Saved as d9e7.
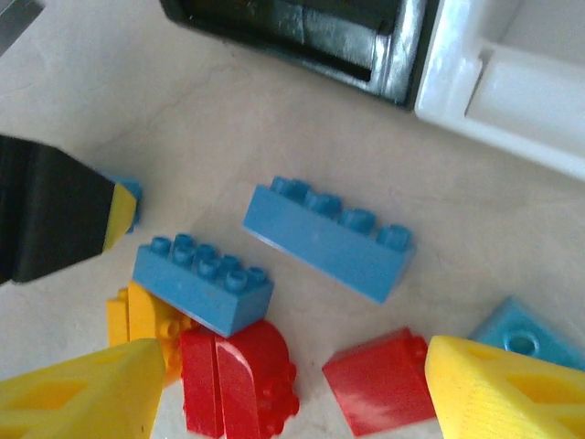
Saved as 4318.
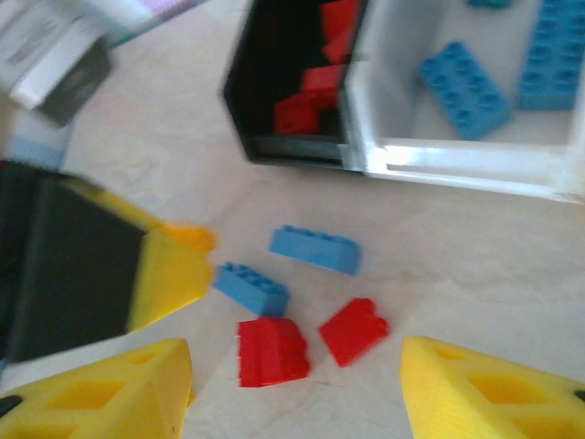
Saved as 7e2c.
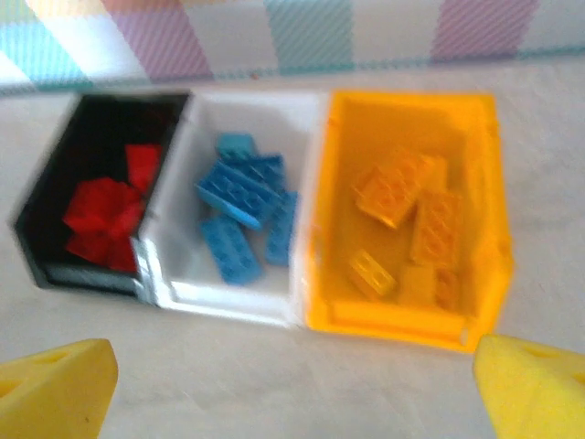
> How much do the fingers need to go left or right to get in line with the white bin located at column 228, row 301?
46 mm left
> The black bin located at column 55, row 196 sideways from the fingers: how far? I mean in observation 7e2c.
209 mm left
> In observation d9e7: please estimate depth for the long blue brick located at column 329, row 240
Approx. 131 mm
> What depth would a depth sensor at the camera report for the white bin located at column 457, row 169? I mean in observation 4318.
Approx. 205 mm
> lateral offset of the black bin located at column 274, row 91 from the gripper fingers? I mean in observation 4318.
15 mm left
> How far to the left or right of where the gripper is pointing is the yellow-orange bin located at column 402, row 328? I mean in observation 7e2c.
75 mm right
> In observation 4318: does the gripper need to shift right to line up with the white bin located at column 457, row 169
Yes
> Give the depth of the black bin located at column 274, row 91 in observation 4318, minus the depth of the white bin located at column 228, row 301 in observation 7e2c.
58 mm
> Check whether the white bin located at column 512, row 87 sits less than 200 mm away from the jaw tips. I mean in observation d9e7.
Yes
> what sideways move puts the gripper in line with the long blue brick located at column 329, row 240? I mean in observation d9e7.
13 mm right
